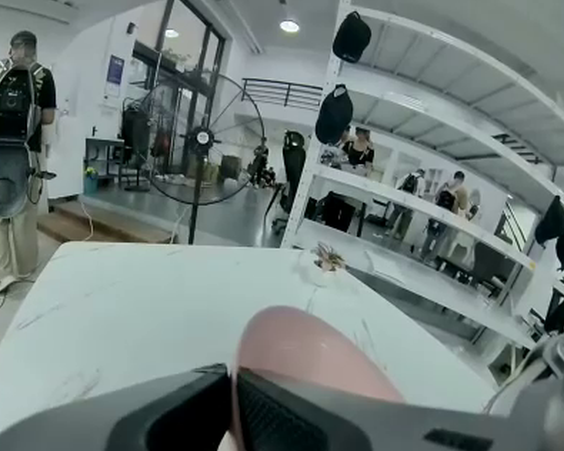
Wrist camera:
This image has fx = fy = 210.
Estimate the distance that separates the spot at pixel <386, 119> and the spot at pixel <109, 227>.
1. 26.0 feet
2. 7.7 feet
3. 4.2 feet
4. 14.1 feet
2. 7.7 feet

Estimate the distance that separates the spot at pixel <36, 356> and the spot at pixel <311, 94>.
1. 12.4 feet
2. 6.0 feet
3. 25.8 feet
3. 25.8 feet

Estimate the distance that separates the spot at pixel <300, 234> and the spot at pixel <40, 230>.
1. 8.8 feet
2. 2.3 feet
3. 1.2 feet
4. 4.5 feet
1. 8.8 feet

